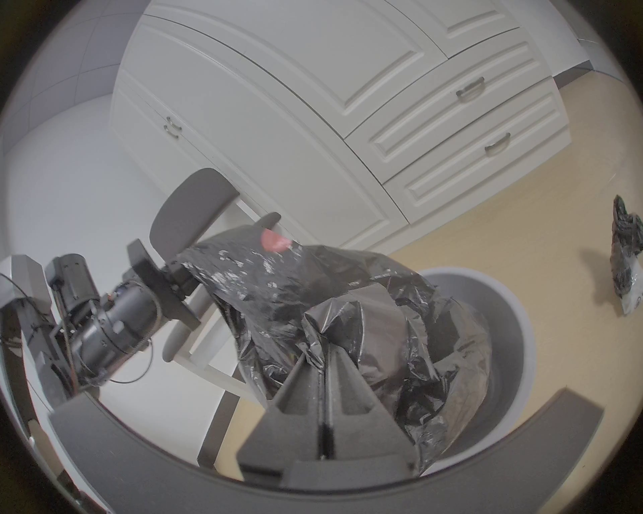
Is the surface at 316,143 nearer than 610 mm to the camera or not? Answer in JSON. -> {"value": true}
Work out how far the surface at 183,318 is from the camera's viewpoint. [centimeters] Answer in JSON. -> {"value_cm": 14.4}
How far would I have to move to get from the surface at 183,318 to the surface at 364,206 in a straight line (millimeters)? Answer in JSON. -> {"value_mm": 574}
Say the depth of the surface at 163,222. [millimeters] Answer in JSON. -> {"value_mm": 502}
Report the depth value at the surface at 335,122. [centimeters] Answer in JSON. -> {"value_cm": 42.4}
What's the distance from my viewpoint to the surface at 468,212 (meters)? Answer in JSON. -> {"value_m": 0.485}
